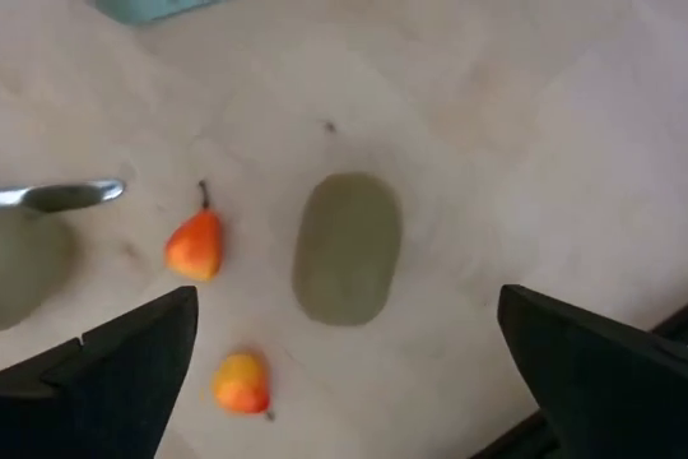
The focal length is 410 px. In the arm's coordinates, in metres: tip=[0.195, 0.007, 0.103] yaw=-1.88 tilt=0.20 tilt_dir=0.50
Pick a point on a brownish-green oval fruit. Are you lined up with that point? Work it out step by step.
Brownish-green oval fruit: at (347, 247)
Spot straight below the gripper: (355, 242)
Gap right in the image ≈ -0.004 m
Gap up in the image ≈ -0.002 m
Image right, in the arm's axes = (cos(yaw), sin(yaw)) = (cos(-1.88), sin(-1.88)) = (-0.304, -0.953)
Image up, in the arm's axes = (-sin(yaw), cos(yaw)) = (0.953, -0.304)
Move = gap right · image right + gap up · image up = -0.004 · (-0.304, -0.953) + (-0.002) · (0.953, -0.304) = (-0.001, 0.004) m
Goal = tip + move = (0.195, 0.007) + (-0.001, 0.004) = (0.194, 0.011) m
Distance to move = √((-0.001)² + 0.004²) = 0.004 m
Lined up (within 0.02 m)? 0.004 < 0.02, so yes
